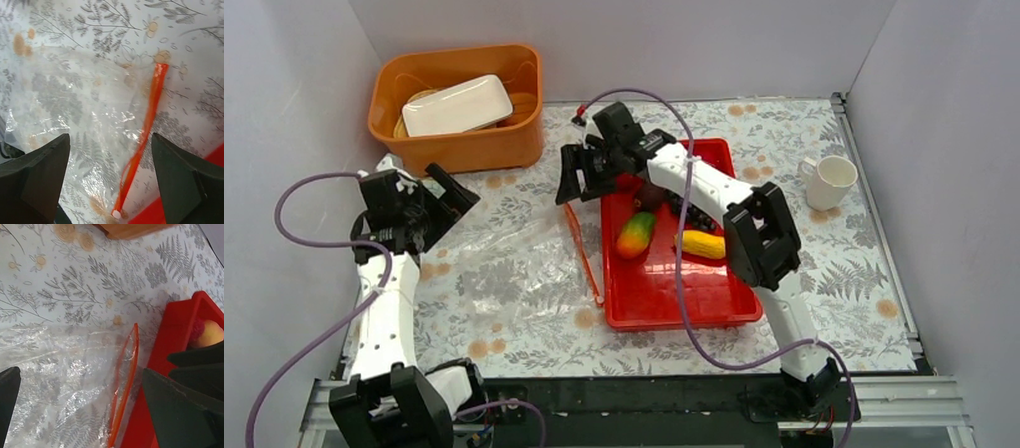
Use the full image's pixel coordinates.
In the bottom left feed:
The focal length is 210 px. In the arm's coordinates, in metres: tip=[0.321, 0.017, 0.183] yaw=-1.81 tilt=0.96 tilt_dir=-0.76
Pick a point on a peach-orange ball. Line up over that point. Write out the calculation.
Peach-orange ball: at (213, 333)
Where the gripper would land: (11, 351)
Gap right in the image: about 0.412 m
Gap up in the image: about 0.023 m
Image right, in the arm's axes = (cos(yaw), sin(yaw)) = (cos(-1.81), sin(-1.81)) = (-0.237, -0.972)
Image up, in the arm's axes = (-sin(yaw), cos(yaw)) = (0.972, -0.237)
Move = gap right * image right + gap up * image up = 0.412 * (-0.237, -0.972) + 0.023 * (0.972, -0.237) = (-0.075, -0.406) m
Target = tip + move = (0.321, 0.017) + (-0.075, -0.406) = (0.246, -0.389) m
Distance to move = sqrt((-0.075)^2 + (-0.406)^2) = 0.413 m
Lined up before the move (within 0.02 m)? 0.413 >= 0.02, so no
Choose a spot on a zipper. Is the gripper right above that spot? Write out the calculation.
Zipper: at (130, 380)
Where the gripper would land: (11, 351)
Gap right in the image: about 0.236 m
Gap up in the image: about -0.072 m
Image right, in the arm's axes = (cos(yaw), sin(yaw)) = (cos(-1.81), sin(-1.81)) = (-0.237, -0.972)
Image up, in the arm's axes = (-sin(yaw), cos(yaw)) = (0.972, -0.237)
Move = gap right * image right + gap up * image up = 0.236 * (-0.237, -0.972) + (-0.072) * (0.972, -0.237) = (-0.126, -0.212) m
Target = tip + move = (0.321, 0.017) + (-0.126, -0.212) = (0.195, -0.195) m
Distance to move = sqrt((-0.126)^2 + (-0.212)^2) = 0.247 m
Lined up (within 0.02 m)? 0.247 >= 0.02, so no
